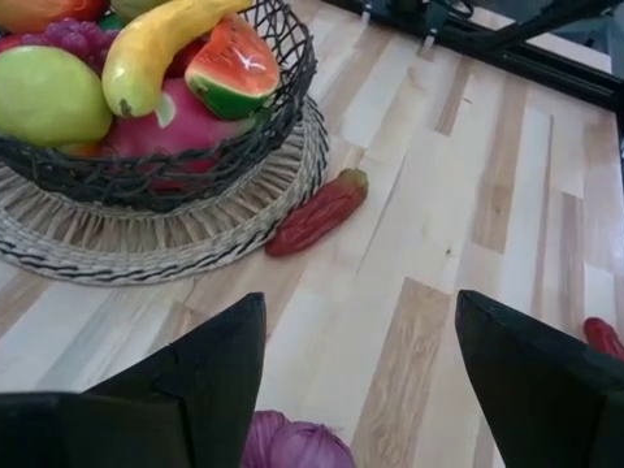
How much does the wrist need to advance for the fingertips to be even with the watermelon slice?
roughly 27.1 centimeters
What is the Euclidean distance from the gripper fingertips to the orange-red pepper seen at [328, 208]?
roughly 29.5 centimeters
Should the end effector go left or right so it's aligned with the watermelon slice?
left
